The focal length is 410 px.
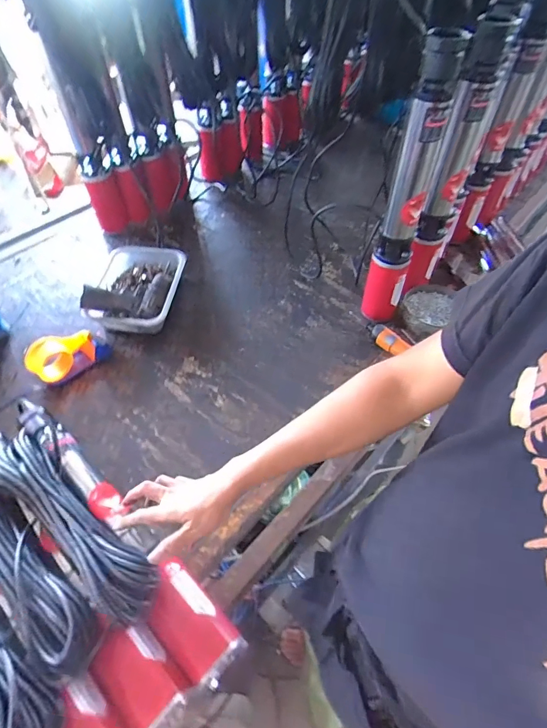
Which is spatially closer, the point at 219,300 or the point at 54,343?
the point at 54,343

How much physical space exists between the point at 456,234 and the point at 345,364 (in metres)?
0.596

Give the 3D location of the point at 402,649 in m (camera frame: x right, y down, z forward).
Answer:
(0.109, 0.242, 0.350)

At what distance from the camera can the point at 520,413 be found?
300 millimetres

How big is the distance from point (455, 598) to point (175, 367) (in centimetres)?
70.5

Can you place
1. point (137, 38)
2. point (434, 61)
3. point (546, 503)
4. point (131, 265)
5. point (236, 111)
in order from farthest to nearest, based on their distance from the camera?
point (236, 111) > point (131, 265) > point (137, 38) > point (434, 61) > point (546, 503)

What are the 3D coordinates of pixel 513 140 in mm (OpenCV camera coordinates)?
(612, -570, 1054)

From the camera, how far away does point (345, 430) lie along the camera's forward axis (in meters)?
0.497

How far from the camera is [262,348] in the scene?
92.9cm

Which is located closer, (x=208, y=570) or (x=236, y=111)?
(x=208, y=570)

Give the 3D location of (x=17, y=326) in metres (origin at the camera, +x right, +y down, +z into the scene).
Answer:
(-0.615, -0.091, 0.995)

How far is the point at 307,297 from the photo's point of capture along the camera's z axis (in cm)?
105.3

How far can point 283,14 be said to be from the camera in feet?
3.485

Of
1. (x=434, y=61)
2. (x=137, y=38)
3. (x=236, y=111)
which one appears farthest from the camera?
(x=236, y=111)

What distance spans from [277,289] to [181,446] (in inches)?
19.23

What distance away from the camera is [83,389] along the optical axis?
2.808 ft

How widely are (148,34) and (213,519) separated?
2.965 feet

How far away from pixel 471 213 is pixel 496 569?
1099 mm

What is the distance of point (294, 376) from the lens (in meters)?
0.876

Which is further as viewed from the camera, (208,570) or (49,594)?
(208,570)

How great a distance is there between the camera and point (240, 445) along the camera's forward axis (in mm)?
785

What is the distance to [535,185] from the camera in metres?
1.515

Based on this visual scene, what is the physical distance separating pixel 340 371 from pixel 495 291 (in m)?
0.515
